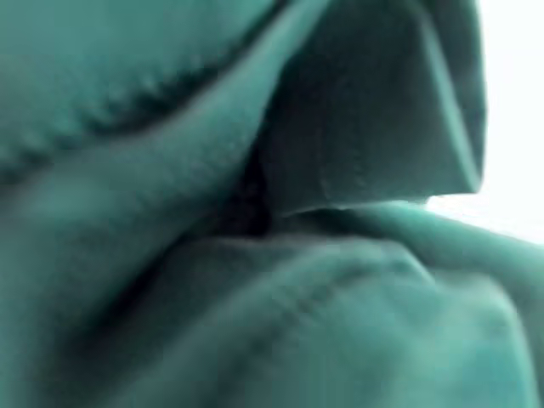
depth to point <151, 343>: 2.9 inches
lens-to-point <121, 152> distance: 2.4 inches
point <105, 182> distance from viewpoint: 2.8 inches
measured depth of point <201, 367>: 2.9 inches
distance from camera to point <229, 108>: 3.4 inches
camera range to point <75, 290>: 2.6 inches
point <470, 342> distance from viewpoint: 2.8 inches
